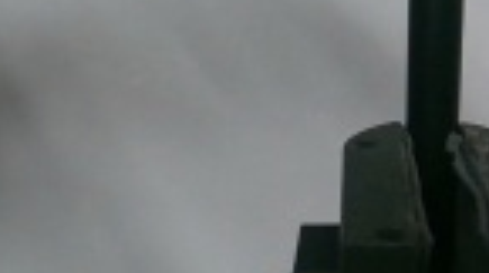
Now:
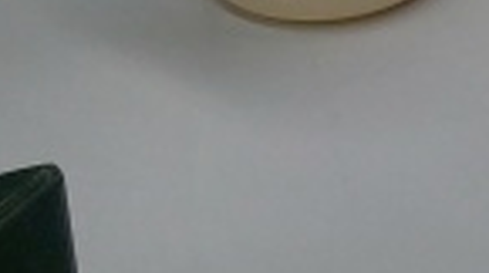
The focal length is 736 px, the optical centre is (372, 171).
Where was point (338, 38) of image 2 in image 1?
out of view
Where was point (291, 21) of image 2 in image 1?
out of view
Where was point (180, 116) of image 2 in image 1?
out of view
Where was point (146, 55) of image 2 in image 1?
out of view
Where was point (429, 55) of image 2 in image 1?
out of view
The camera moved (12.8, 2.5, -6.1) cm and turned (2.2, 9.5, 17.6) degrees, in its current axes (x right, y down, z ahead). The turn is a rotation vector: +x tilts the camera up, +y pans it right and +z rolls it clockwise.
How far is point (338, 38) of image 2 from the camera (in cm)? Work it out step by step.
In image 1: out of view, so can't triangulate
Depth by eye ≈ 26.4 cm
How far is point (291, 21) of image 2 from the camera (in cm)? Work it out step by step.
In image 1: out of view, so can't triangulate
Depth by eye ≈ 26.9 cm
